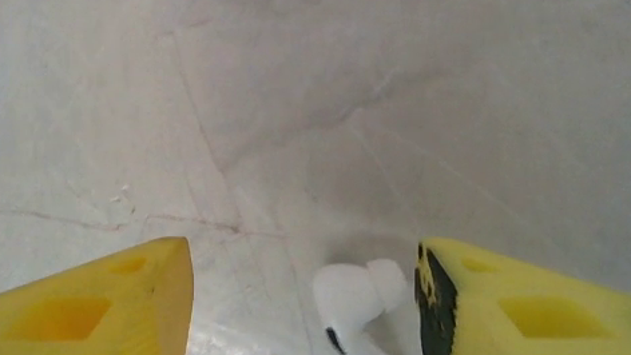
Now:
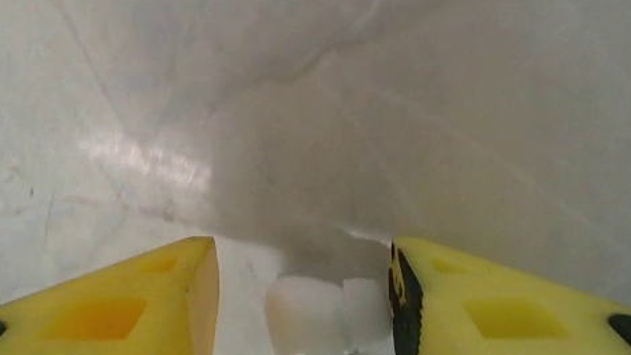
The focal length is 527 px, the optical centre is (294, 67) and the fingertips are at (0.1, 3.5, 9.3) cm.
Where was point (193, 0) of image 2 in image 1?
[272, 72]
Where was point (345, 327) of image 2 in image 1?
[372, 298]
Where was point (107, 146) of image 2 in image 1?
[198, 174]
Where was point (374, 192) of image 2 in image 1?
[386, 205]
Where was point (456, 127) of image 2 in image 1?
[440, 157]
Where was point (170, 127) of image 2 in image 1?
[246, 159]
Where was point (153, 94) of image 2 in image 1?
[237, 135]
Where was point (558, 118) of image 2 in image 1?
[505, 151]
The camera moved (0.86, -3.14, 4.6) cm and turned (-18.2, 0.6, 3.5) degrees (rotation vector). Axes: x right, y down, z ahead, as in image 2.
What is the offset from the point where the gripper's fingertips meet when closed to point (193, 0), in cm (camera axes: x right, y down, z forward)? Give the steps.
Match in image 1: (272, 72)
Lens distortion: small
Corrected for the turn = (272, 72) rotated by (18.2, -0.6, -3.5) degrees = (260, -99)
Shift in y = -99 - 0 = -99 px
Pixels from centre = -99 - 67 = -166 px
Depth = (focal length * move down - pixels from centre * move ahead) / shift = (527 * (-3.14) - (-166) * 4.6) / (-99) = (-1654.78 - (-763.6)) / (-99) = -891.18 / (-99) = 9.0 cm
Right of the camera = (x - centre x) * depth / focal length = (193 - 294) * 9.0 / 527 = -1.7 cm
Down from the camera = (y - centre y) * depth / focal length = (0 - 67) * 9.0 / 527 = -1.1 cm
From the fingertips = (right, down, depth) - fingertips = (-1.7, -1.1, 9.0) - (0.1, 3.5, 9.3) = (-1.8, -4.6, -0.3) cm
Is that point where the fingertips would close? no
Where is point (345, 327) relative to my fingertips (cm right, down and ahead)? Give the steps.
Match in image 1: (372, 298)
Lens distortion: small
Corrected for the turn = (372, 298) rotated by (18.2, -0.6, -3.5) degrees = (368, 113)
Shift in y = 113 - 327 = -214 px
Pixels from centre = 113 - 67 = 46 px
Depth = (focal length * move down - pixels from centre * move ahead) / shift = (527 * (-3.14) - 46 * 4.6) / (-214) = (-1654.78 - 211.6) / (-214) = -1866.38 / (-214) = 8.7 cm
Right of the camera = (x - centre x) * depth / focal length = (345 - 294) * 8.7 / 527 = 0.8 cm
Down from the camera = (y - centre y) * depth / focal length = (327 - 67) * 8.7 / 527 = 4.3 cm
From the fingertips = (right, down, depth) - fingertips = (0.8, 4.3, 8.7) - (0.1, 3.5, 9.3) = (0.7, 0.8, -0.6) cm
Is that point where the fingertips would close? yes
